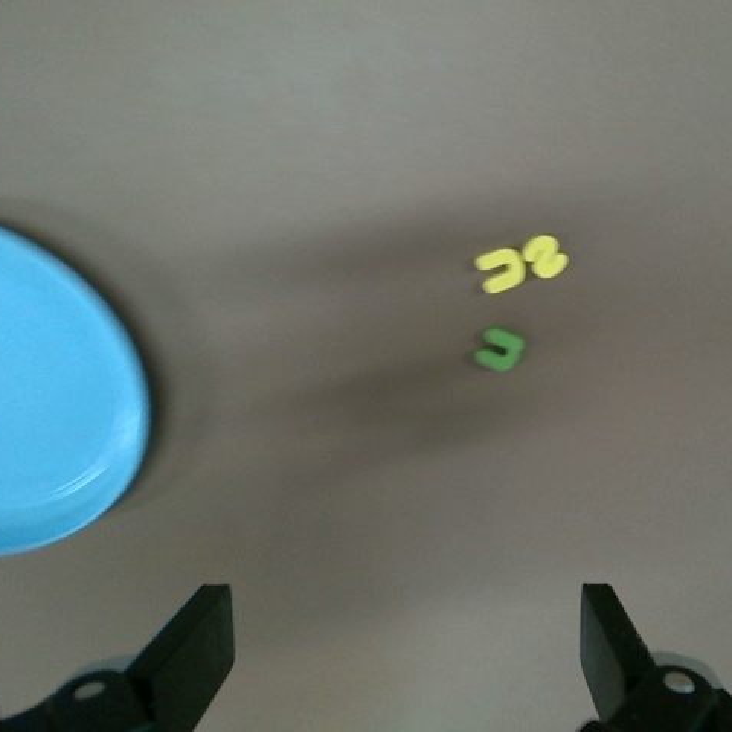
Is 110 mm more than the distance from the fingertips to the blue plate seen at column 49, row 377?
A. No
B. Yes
A
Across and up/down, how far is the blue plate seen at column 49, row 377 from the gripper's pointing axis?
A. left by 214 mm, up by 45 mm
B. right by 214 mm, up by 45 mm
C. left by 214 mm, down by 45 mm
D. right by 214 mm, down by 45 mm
A
